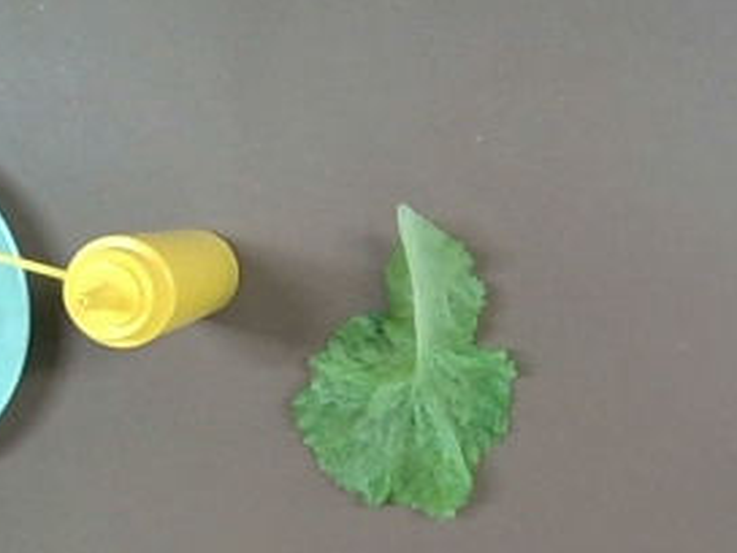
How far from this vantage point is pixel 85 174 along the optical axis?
60.8 cm

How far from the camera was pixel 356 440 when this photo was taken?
590 millimetres

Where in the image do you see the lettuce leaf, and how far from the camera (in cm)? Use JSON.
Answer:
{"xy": [407, 391], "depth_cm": 57.7}

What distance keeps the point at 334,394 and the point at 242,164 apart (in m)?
0.14

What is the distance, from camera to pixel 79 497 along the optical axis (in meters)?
0.62

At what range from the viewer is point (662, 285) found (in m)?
0.58

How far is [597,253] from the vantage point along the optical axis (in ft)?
1.90

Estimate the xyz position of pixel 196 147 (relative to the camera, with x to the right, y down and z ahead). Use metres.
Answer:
(-0.092, -0.068, 0.600)

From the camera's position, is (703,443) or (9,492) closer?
(703,443)

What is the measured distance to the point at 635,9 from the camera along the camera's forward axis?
57.0 cm

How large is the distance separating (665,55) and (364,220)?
186mm

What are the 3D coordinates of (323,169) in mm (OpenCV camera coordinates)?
(-23, -57, 593)

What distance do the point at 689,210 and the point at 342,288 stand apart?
0.647 feet

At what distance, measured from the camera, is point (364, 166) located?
59.1 cm

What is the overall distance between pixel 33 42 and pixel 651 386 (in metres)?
0.39

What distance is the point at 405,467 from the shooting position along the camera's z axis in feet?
1.93
